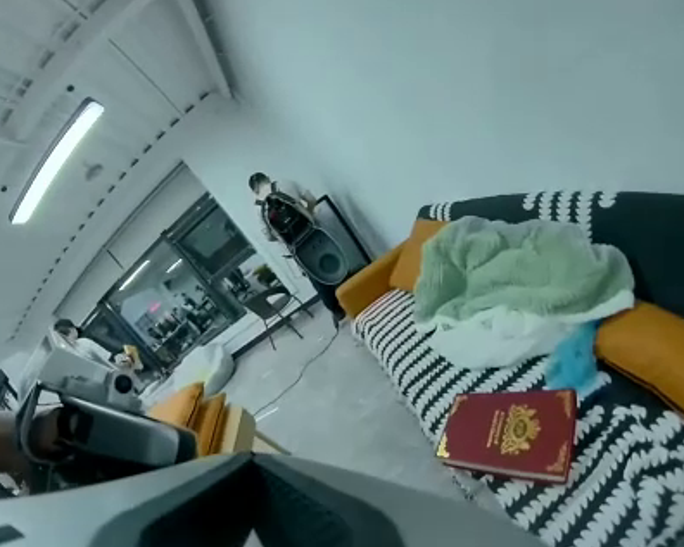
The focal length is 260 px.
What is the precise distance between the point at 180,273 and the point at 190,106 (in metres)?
2.216

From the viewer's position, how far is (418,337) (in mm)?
952

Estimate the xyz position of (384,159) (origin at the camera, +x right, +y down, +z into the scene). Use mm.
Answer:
(248, -626, 1493)

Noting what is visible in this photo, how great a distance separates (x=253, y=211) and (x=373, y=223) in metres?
1.518

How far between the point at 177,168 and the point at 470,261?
11.458 ft

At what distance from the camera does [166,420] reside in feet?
2.414

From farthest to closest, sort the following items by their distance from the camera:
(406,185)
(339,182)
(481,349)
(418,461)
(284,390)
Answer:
(339,182), (284,390), (406,185), (418,461), (481,349)

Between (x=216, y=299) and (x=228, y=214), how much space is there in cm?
122.5

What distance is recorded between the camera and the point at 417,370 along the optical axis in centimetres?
82.4

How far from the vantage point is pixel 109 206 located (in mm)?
2629

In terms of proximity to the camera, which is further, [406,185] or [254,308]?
[254,308]

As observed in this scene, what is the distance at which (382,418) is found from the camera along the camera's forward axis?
3.844 ft

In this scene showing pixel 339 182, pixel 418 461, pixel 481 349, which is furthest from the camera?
pixel 339 182

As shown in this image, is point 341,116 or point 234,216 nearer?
point 341,116

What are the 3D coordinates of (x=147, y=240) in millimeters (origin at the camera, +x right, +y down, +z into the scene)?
(-2645, -595, 3059)

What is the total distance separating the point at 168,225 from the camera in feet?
10.194

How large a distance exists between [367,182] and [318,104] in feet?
1.955

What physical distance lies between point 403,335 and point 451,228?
42.0 cm

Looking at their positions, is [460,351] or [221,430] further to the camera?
[221,430]

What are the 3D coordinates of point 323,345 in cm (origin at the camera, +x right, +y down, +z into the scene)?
(-14.1, 62.0, 222.1)

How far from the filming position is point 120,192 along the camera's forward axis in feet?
8.669

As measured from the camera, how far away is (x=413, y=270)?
1.224 metres

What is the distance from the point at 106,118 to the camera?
1.655 metres
